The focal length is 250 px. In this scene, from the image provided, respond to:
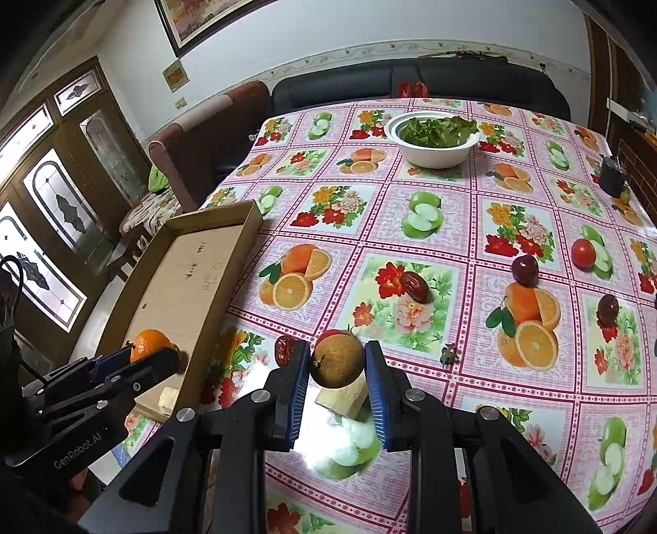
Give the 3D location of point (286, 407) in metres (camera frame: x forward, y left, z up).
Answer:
(0.070, 0.015, -0.038)

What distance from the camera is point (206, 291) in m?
0.29

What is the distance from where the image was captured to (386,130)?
32.9 centimetres

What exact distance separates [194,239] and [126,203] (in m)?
3.06

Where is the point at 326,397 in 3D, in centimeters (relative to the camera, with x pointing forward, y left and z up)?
(16.1, 0.6, -7.8)

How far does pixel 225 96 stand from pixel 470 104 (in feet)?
4.97

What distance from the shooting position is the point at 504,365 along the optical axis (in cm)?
16.3

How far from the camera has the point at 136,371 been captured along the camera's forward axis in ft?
0.34

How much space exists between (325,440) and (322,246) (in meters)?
0.21

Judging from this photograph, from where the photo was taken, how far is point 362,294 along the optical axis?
240 millimetres

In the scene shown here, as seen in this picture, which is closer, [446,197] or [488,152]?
[446,197]

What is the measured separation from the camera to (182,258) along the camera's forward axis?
13.55 inches

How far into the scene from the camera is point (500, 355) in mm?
169

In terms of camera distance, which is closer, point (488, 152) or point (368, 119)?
point (488, 152)

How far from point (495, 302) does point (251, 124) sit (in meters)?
1.78

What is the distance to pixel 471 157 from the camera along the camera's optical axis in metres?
0.34

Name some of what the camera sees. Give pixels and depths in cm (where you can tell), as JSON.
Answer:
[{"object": "brown longan", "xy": [337, 362], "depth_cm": 10.4}, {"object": "date", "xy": [415, 286], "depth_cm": 21.2}, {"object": "tomato", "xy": [583, 253]}, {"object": "dark cup", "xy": [612, 177]}]

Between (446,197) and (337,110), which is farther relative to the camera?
(337,110)
